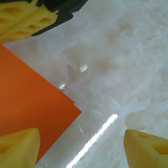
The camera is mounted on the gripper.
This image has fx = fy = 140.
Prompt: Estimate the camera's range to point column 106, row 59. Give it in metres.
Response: 0.173

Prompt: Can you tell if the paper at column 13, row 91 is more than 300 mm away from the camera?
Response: No

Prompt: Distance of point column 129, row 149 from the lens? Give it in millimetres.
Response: 85

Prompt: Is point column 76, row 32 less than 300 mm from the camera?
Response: Yes

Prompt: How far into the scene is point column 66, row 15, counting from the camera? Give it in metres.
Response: 0.092

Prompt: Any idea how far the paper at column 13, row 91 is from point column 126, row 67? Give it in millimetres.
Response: 137

